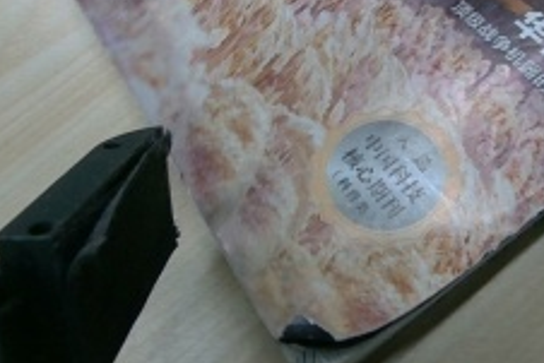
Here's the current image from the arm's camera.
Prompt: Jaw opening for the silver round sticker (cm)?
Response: 2.1cm.

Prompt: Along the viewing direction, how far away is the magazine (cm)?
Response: 11.1cm.

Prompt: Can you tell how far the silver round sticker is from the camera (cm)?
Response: 9.5cm.

